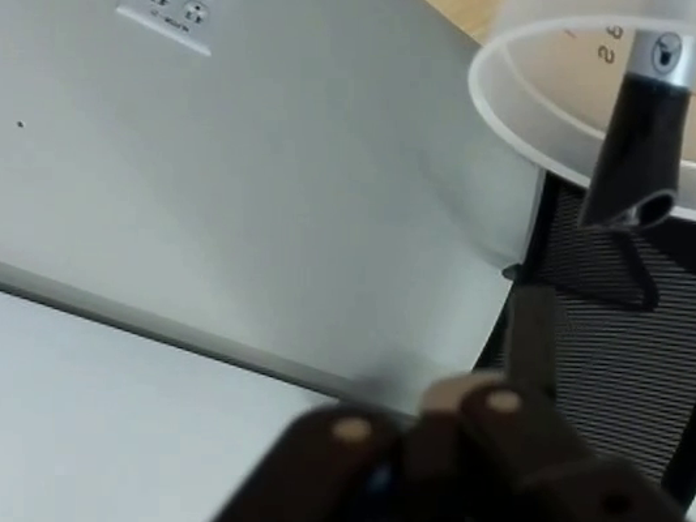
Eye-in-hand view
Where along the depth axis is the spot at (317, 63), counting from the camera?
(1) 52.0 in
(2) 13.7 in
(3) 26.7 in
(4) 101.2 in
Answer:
1
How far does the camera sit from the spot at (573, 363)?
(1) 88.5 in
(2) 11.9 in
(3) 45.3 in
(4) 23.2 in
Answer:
3
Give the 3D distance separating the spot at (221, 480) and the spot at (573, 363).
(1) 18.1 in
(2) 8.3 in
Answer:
1
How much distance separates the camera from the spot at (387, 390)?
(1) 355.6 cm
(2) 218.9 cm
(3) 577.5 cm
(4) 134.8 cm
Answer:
4
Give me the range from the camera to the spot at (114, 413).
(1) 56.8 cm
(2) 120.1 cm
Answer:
2
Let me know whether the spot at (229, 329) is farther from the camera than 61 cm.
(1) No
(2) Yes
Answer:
2
